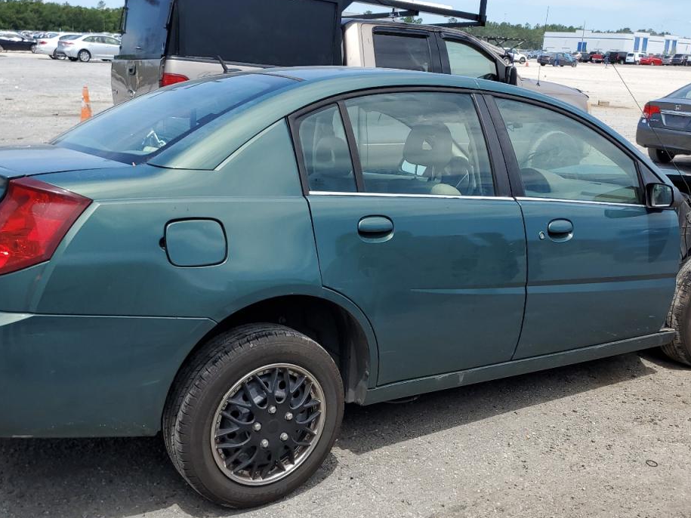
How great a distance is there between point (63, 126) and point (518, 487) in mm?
13659

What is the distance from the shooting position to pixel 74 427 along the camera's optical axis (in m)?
2.91

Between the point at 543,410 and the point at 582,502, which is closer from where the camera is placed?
the point at 582,502

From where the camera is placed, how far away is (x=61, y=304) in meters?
2.75

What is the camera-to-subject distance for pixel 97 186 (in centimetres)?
286

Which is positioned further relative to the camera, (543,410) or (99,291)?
(543,410)

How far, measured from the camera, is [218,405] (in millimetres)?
3051

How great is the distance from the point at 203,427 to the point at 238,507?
0.41m

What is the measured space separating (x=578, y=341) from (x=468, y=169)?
3.71ft

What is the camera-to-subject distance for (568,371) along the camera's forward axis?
4.92 metres

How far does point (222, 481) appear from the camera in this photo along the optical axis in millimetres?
3120

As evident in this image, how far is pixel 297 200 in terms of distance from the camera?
324 cm

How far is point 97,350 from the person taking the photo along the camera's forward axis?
284 centimetres

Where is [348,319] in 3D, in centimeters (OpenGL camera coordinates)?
(1, -26, -346)

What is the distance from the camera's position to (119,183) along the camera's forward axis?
291cm

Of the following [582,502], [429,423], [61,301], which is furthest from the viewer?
[429,423]

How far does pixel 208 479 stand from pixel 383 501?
2.45 ft

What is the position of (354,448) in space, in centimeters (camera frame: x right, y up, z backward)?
(4, -88, -382)

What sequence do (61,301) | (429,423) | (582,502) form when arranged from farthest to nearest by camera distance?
(429,423)
(582,502)
(61,301)

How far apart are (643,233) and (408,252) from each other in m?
1.56

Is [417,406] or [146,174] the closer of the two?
[146,174]

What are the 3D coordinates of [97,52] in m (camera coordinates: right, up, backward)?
(-13.02, 10.81, -43.65)

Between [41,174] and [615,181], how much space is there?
291 centimetres
